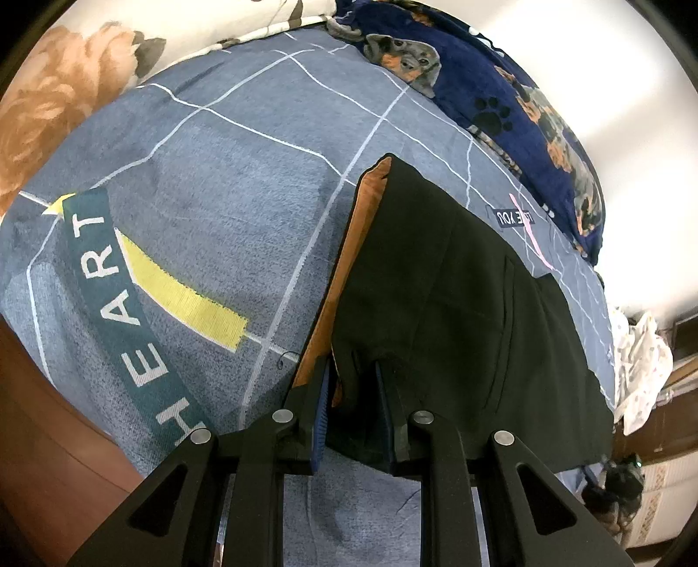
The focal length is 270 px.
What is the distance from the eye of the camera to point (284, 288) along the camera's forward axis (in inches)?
5.13

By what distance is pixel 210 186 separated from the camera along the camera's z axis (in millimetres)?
127

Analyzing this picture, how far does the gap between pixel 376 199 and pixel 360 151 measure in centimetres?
9.1

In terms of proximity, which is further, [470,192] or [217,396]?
[470,192]

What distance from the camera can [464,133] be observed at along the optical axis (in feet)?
1.06

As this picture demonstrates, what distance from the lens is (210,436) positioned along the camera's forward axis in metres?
0.06

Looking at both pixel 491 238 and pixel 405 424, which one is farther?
pixel 491 238

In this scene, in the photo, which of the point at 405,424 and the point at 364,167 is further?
the point at 364,167

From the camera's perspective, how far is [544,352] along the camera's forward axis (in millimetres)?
177

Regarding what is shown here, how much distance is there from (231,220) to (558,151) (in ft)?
1.76

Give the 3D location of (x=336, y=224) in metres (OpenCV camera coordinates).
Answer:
(-0.008, -0.042, 0.157)

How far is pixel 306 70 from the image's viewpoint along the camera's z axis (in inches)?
8.07

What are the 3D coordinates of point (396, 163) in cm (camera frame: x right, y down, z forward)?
(2.6, -7.2, 13.4)

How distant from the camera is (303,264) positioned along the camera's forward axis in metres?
0.14

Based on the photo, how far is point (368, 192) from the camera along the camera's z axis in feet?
0.44

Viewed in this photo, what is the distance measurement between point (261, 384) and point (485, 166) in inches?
15.00

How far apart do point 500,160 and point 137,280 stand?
0.49 metres

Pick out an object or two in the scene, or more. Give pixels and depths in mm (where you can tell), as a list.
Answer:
- blue-grey bed sheet (218, 175): 131 mm
- floral pillow (53, 109)
- white cloth (637, 349)
- navy dog-print blanket (524, 96): 295 mm
